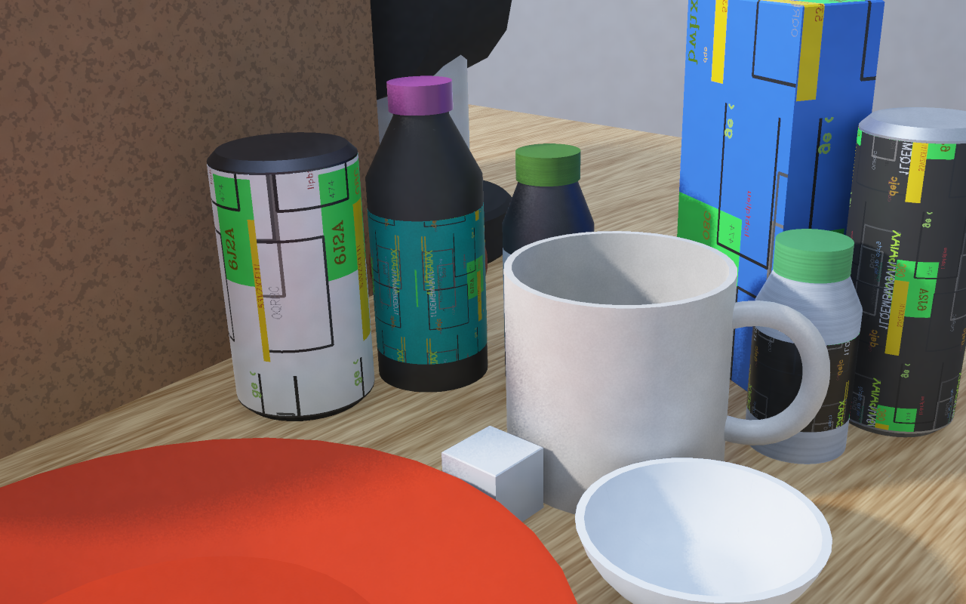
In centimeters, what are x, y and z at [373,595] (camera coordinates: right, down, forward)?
(-3.6, 9.8, 32.8)

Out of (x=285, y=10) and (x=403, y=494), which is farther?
(x=285, y=10)

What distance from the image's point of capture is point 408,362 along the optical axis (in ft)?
1.556

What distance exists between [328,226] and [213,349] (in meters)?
0.128

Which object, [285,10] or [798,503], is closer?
[798,503]

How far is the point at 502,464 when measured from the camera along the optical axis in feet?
1.184

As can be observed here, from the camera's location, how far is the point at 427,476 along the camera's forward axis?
0.365 m

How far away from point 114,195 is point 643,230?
387 millimetres

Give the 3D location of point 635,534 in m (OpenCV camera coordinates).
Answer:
(0.055, 0.083, 0.352)

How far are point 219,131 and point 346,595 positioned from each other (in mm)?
255

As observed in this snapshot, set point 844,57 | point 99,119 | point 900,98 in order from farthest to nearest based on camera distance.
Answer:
point 900,98, point 99,119, point 844,57

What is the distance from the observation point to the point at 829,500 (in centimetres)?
38.2

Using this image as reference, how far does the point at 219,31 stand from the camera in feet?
1.558

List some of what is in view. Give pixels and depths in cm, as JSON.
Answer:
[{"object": "bottle", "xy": [427, 244], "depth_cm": 45.1}]

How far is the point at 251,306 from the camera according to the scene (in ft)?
1.418

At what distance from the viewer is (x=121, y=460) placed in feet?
1.254

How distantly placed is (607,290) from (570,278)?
1.8cm

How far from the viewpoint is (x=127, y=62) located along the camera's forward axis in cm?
44.0
